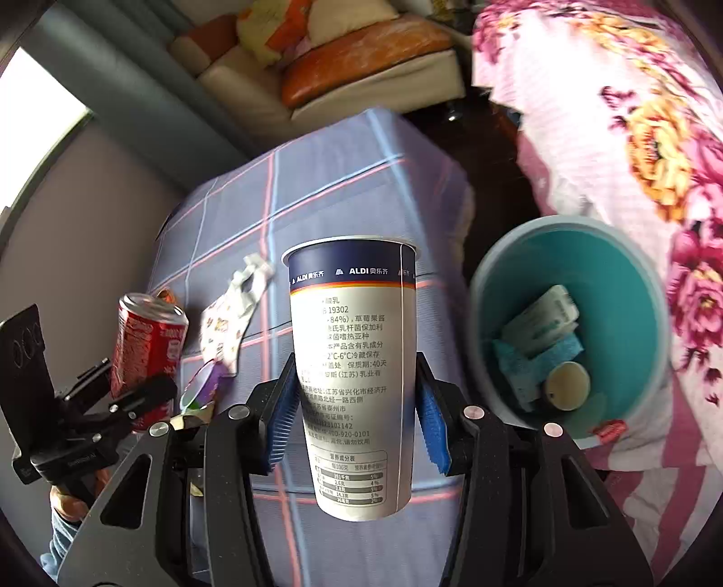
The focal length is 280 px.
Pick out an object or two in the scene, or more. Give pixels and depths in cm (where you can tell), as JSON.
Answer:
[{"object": "teal bin", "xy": [641, 289]}, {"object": "cup", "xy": [353, 361], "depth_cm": 8.8}, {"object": "desk", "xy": [343, 181], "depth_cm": 30.4}]

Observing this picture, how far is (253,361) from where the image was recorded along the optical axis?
26.3 cm

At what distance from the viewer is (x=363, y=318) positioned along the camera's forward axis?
89mm

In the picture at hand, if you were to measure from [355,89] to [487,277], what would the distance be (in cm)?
84.2

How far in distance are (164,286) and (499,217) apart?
894 millimetres

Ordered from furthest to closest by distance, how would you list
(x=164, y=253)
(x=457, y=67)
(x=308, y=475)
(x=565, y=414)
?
(x=457, y=67), (x=164, y=253), (x=565, y=414), (x=308, y=475)

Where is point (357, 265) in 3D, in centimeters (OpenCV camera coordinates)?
(0.0, -0.8, 9.1)

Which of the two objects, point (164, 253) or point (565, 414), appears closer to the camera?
point (565, 414)

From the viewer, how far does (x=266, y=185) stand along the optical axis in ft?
1.238

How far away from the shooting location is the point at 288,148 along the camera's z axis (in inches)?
15.54

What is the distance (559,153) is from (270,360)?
18.22 inches

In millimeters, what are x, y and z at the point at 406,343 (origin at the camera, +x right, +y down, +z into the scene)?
(17, 18, 95)

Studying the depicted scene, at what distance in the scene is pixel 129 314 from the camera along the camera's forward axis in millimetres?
132

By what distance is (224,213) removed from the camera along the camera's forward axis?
0.404 metres

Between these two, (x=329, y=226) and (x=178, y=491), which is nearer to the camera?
(x=178, y=491)

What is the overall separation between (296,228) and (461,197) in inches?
12.33

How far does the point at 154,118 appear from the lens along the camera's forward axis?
535 millimetres

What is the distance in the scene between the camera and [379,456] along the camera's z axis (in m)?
0.086
